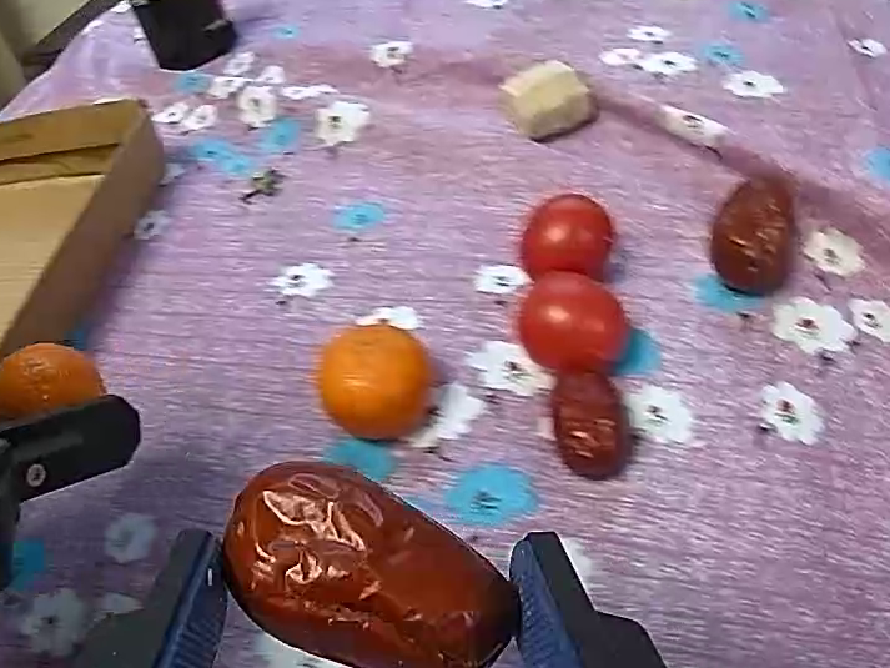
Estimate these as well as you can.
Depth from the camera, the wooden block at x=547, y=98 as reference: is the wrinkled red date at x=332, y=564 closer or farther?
closer
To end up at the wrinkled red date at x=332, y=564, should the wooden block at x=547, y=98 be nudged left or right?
left
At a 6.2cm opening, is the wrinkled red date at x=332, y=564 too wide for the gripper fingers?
no
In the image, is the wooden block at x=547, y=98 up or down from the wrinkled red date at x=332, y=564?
up
